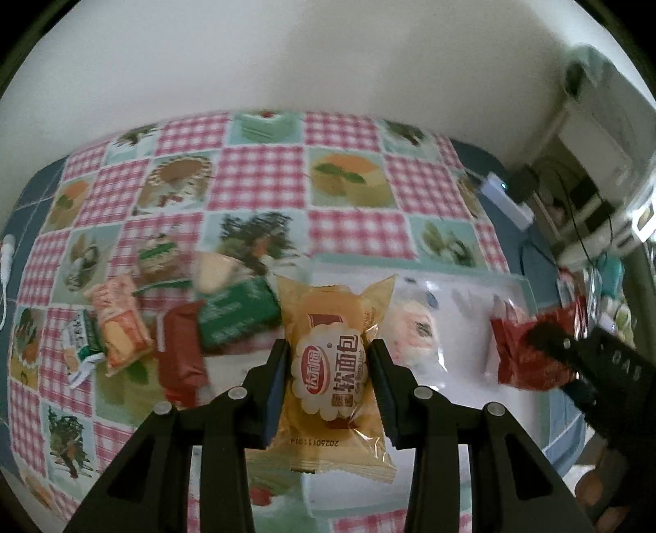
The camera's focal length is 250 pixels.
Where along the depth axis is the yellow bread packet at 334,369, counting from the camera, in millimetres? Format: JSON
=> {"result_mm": 102}
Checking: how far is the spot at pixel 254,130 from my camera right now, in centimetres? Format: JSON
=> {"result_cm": 32.8}
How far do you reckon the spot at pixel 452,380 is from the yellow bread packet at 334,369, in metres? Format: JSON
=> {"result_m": 0.186}
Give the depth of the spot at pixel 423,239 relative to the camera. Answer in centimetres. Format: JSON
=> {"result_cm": 29.8}
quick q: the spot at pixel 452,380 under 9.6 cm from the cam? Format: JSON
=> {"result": false}
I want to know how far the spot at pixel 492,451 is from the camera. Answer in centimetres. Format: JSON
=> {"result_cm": 4.8}
